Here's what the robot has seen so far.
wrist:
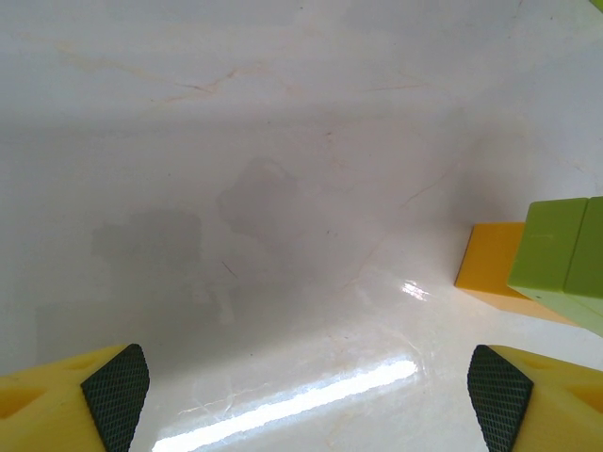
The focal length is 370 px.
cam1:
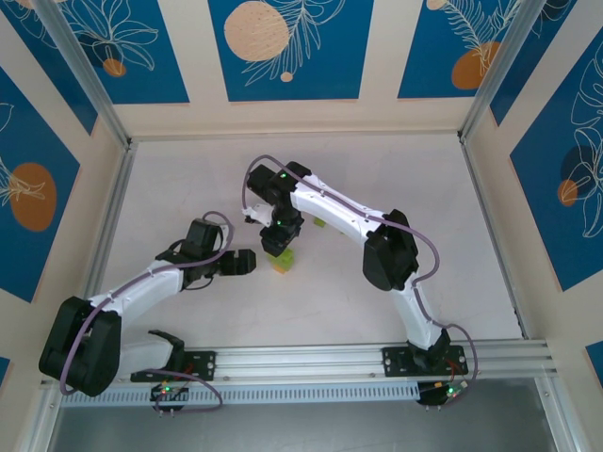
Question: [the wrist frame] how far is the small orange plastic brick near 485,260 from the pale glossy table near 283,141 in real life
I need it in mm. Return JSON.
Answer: {"answer_mm": 98}

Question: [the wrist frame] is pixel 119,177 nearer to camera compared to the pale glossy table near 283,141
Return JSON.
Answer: {"answer": true}

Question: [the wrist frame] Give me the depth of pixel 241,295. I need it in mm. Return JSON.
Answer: {"answer_mm": 131}

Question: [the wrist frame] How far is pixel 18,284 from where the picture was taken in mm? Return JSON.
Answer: {"answer_mm": 107}

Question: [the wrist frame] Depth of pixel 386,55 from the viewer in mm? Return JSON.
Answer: {"answer_mm": 156}

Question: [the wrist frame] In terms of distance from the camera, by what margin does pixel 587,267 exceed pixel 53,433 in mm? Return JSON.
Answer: {"answer_mm": 44}

